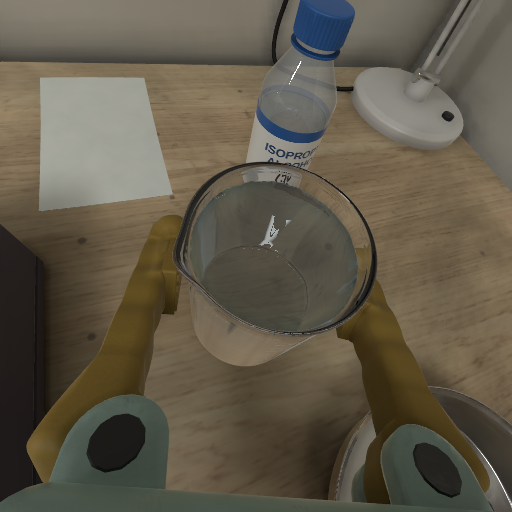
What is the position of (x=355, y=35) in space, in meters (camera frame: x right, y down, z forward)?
(0.153, -0.339, 0.411)

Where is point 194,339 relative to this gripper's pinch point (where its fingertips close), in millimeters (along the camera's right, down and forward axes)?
(-48, 60, 62)

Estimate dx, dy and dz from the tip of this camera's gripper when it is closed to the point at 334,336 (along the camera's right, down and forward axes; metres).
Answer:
(0.061, 0.065, 0.083)

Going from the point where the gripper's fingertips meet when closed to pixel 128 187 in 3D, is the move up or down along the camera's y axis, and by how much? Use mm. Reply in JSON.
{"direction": "up", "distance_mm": 65}

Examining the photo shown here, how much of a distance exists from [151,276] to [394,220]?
278mm

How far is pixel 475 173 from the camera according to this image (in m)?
0.36

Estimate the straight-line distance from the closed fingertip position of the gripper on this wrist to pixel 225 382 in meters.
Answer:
0.10

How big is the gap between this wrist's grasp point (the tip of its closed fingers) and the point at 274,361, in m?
0.10

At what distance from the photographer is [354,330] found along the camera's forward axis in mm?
108

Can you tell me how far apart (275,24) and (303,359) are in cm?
42.5

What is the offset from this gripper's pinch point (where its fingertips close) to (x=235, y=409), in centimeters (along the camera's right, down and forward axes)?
(-1.7, 10.3, 4.6)

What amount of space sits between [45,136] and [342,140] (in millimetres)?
326

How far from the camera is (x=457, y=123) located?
14.89 inches

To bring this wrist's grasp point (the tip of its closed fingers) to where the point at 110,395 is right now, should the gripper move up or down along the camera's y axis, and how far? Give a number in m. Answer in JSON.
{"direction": "down", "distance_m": 0.029}

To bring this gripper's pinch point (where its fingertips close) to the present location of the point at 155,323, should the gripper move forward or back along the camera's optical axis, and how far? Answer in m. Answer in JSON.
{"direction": "back", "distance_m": 0.045}

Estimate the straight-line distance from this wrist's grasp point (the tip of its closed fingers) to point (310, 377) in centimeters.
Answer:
11.7

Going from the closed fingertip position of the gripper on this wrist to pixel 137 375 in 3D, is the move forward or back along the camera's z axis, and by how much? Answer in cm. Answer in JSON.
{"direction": "back", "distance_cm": 7.2}

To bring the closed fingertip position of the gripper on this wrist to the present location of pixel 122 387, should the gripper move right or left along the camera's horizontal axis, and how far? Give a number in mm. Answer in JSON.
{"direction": "left", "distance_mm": 32}

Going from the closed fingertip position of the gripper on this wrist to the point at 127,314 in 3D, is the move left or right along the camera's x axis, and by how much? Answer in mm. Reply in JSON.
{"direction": "left", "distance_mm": 40}

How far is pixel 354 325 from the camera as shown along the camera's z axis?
0.358 feet
